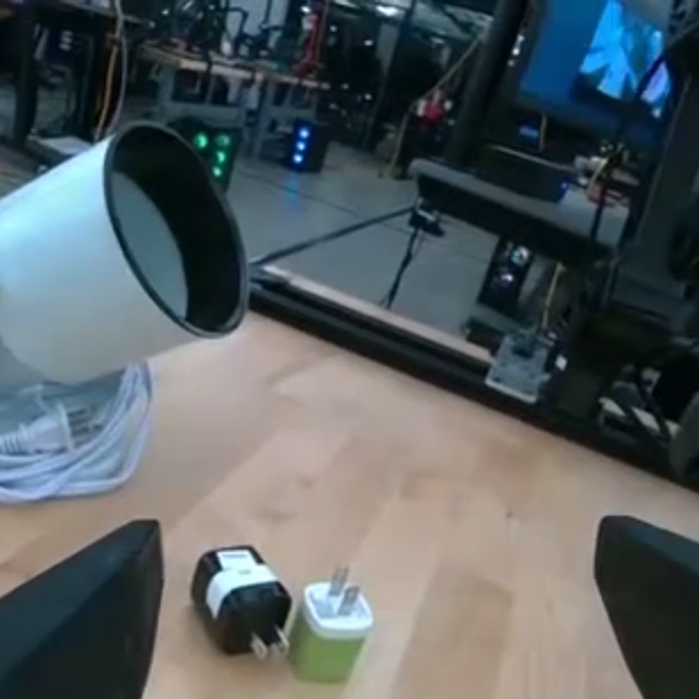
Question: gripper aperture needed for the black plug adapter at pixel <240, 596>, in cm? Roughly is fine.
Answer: That'd be about 4cm.

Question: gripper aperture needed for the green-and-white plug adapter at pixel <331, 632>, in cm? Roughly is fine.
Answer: That'd be about 3cm.

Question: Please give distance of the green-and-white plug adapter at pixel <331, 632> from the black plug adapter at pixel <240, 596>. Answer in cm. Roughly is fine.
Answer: roughly 4cm

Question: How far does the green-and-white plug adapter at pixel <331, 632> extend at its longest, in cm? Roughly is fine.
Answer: I make the green-and-white plug adapter at pixel <331, 632> about 5cm.

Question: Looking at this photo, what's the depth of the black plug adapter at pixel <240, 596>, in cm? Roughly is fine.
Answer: Maybe 33cm.

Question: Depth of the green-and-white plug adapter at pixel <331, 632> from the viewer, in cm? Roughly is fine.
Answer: I'd estimate 32cm.

